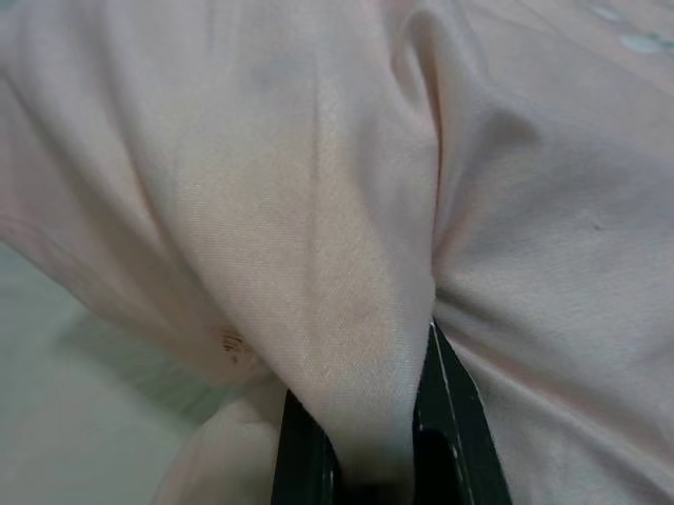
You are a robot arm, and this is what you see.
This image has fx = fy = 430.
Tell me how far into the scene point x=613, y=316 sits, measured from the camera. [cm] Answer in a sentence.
Looking through the camera, point x=613, y=316 is about 8.5 centimeters away.

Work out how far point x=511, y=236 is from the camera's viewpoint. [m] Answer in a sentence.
The depth of point x=511, y=236 is 0.088 meters.

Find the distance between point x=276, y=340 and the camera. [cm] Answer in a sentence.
Relative to the camera, point x=276, y=340 sits at a depth of 6.4 centimeters.

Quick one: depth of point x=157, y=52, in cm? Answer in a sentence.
Looking through the camera, point x=157, y=52 is about 10.6 centimeters away.

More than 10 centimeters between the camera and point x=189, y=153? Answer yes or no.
No.

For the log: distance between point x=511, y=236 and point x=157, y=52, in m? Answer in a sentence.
distance from point x=511, y=236 to point x=157, y=52 is roughly 0.094 meters

